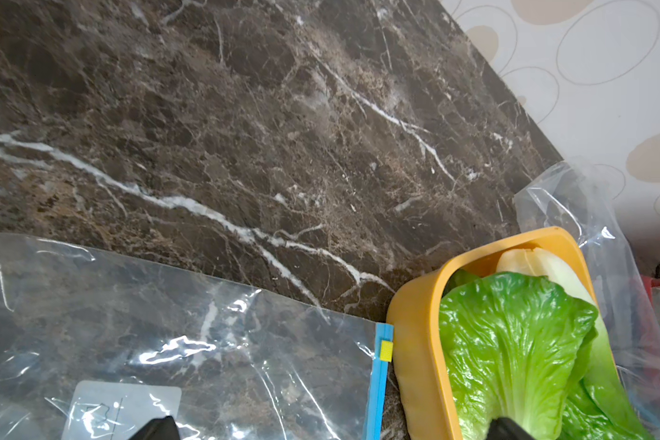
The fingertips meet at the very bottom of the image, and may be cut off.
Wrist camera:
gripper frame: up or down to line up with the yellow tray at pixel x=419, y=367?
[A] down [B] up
A
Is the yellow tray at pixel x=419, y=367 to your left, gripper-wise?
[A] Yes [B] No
B
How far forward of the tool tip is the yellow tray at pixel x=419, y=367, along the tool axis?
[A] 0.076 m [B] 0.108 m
B
